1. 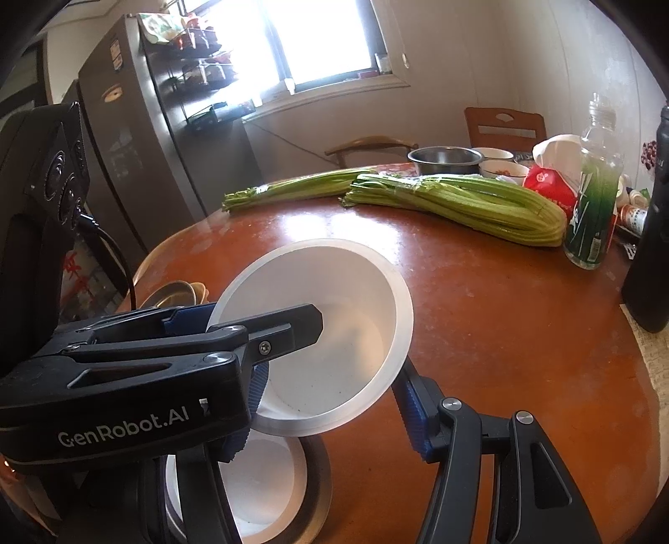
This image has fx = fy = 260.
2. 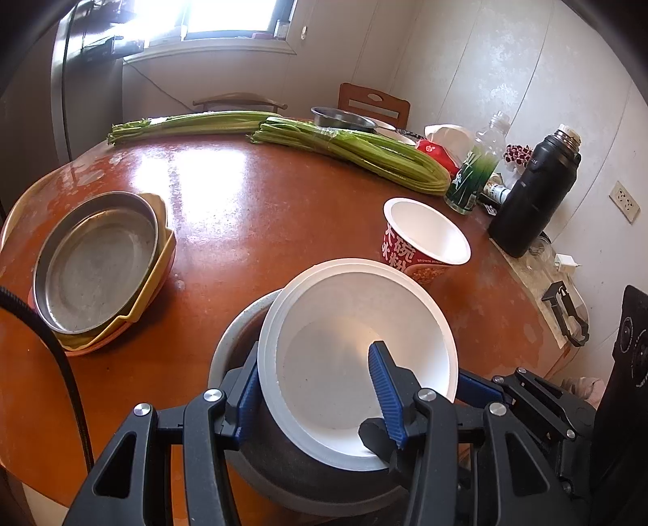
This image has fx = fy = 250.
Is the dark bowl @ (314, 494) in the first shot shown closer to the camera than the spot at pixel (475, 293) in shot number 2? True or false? True.
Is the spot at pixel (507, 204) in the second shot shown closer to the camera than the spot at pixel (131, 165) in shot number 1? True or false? True.
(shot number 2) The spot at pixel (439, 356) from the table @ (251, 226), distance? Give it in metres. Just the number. 0.220
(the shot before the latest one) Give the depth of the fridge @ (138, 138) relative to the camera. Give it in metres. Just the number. 0.678
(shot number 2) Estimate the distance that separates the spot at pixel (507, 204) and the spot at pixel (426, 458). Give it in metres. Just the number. 0.493
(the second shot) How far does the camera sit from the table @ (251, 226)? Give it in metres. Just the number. 0.258
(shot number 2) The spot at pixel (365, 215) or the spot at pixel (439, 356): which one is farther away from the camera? spot at pixel (365, 215)
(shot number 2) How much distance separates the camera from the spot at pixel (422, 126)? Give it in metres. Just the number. 1.016
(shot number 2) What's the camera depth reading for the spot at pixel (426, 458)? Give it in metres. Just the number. 0.050
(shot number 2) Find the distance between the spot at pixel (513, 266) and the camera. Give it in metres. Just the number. 0.363
